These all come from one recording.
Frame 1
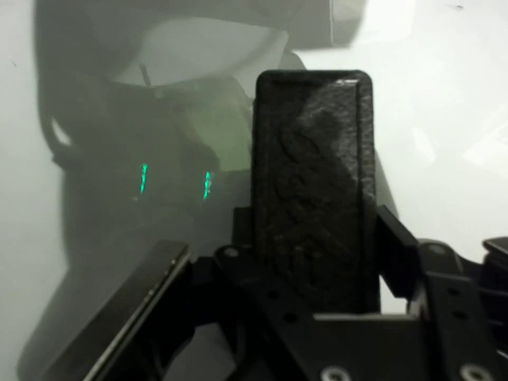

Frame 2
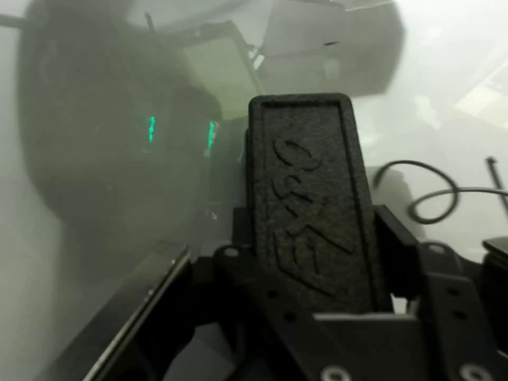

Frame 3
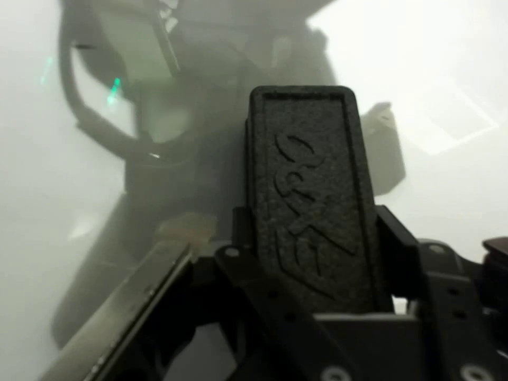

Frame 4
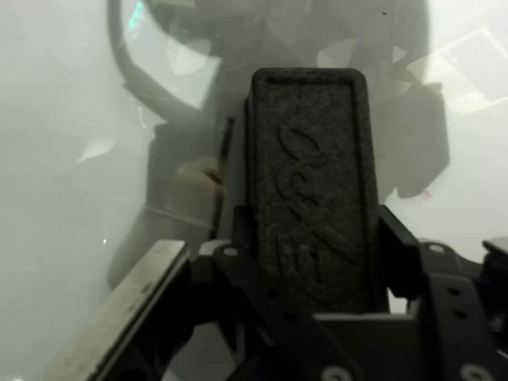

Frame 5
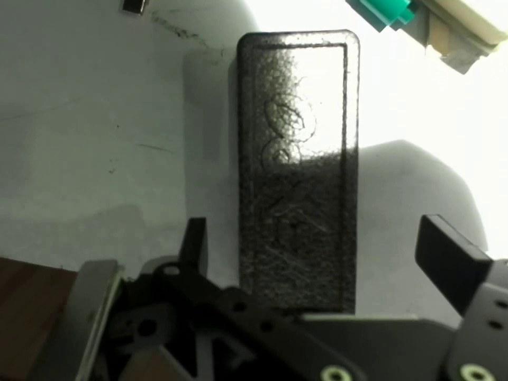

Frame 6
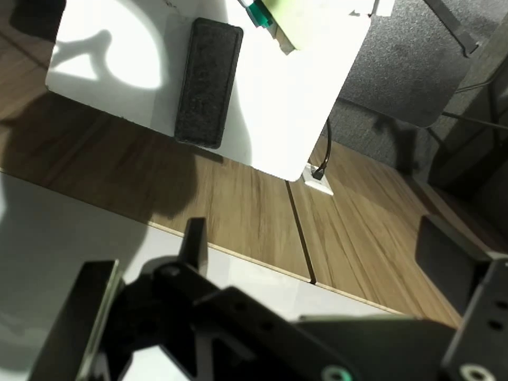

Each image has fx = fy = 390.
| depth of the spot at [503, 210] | 132.2 cm |
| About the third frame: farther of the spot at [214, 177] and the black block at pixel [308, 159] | the spot at [214, 177] |
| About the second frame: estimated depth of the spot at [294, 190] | 15.8 cm |
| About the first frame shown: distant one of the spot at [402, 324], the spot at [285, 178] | the spot at [285, 178] |
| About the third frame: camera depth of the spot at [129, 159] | 20.1 cm |
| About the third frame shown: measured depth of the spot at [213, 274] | 11.9 cm |
